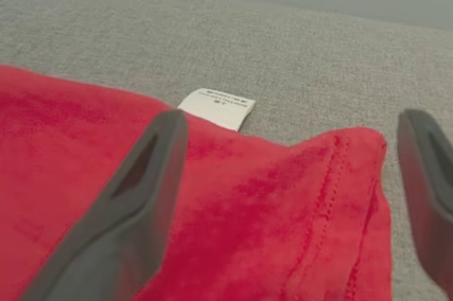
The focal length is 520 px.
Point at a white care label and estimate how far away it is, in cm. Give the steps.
Pixel: (222, 107)
Opposite edges: (184, 99), (246, 115)
Size in the image = √((246 - 184)² + (115 - 99)²) = 64 px
Actual size ≈ 2.6 cm
Depth = focal length · actual size / size in the image = 520 · 2.6 / 64 = 21.1 cm
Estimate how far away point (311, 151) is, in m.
0.18
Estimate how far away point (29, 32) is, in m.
0.25
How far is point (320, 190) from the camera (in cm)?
17.3
